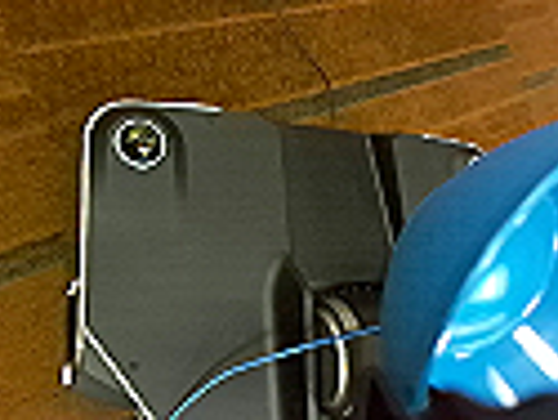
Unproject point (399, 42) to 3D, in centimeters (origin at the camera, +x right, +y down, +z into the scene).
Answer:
(31.3, -43.5, 102.5)

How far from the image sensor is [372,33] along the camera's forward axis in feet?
3.271

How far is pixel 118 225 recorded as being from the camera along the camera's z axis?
0.468 metres

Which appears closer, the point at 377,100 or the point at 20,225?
the point at 20,225

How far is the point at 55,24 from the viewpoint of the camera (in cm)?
74.9

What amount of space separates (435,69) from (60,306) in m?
1.014

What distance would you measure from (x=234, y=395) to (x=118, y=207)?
24.1cm

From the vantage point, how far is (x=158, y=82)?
31.35 inches

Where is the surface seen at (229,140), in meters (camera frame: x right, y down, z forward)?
(-0.060, -0.086, 0.511)

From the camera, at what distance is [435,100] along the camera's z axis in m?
1.057

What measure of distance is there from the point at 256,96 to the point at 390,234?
1.450 ft

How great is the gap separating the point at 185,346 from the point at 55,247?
38.9 centimetres

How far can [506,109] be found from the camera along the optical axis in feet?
3.785

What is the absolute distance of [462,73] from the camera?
43.21 inches

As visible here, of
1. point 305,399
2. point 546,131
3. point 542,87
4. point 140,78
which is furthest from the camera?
point 542,87

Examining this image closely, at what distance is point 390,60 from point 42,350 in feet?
3.134

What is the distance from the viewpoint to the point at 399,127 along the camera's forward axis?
1001mm

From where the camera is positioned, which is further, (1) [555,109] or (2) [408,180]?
(1) [555,109]

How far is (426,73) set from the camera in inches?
41.42

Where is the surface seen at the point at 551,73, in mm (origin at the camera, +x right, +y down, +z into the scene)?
(882, -443, 1235)

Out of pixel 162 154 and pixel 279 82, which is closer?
pixel 162 154

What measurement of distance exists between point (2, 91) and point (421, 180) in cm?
70.1

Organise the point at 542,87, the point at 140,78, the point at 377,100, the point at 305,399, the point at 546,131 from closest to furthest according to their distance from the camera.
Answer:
the point at 546,131 → the point at 305,399 → the point at 140,78 → the point at 377,100 → the point at 542,87
